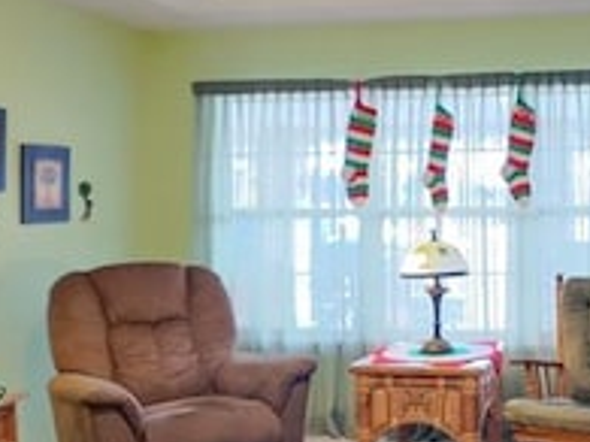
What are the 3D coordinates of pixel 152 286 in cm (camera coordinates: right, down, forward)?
(-59, 29, 445)

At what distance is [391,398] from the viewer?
4.07m

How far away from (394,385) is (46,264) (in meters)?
1.89

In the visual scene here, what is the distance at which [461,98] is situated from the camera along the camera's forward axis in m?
4.79

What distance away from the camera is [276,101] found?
5226 mm

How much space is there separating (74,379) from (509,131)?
7.62 feet

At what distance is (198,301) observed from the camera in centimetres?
451

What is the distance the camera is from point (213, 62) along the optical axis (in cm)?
542

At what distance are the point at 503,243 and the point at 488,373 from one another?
91 cm

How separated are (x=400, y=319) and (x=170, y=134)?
1739mm

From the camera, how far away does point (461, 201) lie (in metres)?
4.83

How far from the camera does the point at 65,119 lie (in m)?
5.00

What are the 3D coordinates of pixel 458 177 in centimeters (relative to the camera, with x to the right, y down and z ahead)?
(89, -24, 483)

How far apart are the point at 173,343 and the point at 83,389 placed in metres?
0.62

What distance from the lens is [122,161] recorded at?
5487mm

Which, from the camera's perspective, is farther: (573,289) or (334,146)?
(334,146)

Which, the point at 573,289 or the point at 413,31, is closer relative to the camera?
the point at 573,289

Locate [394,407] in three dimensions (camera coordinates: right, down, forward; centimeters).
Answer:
(46, 83, 407)

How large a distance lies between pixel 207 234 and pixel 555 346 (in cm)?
208

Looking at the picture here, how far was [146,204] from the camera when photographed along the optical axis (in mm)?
5608
